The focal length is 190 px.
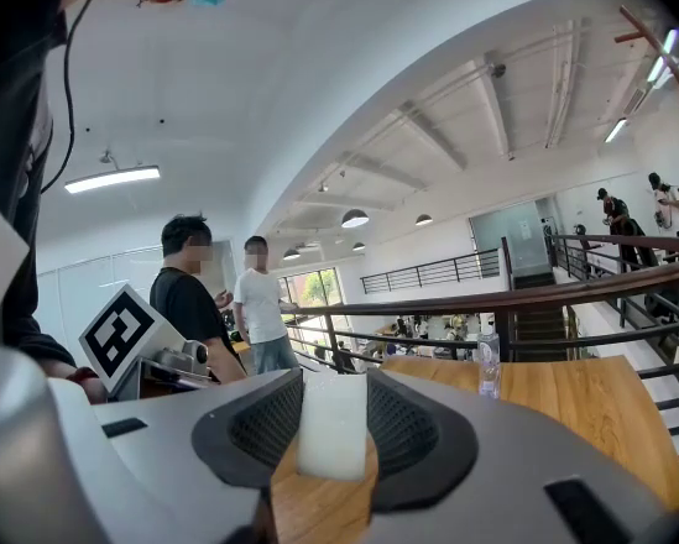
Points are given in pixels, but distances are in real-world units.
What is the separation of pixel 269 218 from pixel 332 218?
422.1cm

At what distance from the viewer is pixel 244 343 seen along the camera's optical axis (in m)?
1.86

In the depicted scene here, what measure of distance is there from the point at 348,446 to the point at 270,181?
7.484ft

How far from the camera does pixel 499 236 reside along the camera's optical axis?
4720mm

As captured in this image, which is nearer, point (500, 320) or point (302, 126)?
point (500, 320)

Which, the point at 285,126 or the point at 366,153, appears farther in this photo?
the point at 366,153

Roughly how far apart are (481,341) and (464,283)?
5.91 m

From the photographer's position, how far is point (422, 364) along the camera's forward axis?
0.72 m

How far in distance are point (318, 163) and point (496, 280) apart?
18.866ft

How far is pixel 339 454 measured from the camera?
0.08m

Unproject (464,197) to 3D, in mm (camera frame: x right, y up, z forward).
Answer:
(3731, 2277, 4855)

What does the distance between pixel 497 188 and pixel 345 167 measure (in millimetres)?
4325

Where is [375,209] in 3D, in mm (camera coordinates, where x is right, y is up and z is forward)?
(1133, 1984, 5755)

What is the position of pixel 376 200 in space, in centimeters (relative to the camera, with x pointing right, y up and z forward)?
(118.8, 229.1, 579.2)

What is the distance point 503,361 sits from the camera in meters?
0.60

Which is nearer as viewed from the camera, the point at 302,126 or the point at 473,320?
the point at 302,126

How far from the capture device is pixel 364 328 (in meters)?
6.29

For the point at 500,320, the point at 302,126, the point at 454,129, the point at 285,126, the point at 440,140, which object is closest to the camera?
the point at 500,320

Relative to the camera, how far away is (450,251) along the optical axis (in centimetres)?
549.3

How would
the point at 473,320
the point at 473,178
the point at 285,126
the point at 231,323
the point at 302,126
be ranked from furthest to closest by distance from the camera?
1. the point at 473,320
2. the point at 473,178
3. the point at 231,323
4. the point at 285,126
5. the point at 302,126

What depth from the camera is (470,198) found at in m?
4.74

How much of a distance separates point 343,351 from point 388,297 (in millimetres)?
5772

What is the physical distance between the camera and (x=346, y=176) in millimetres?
4101
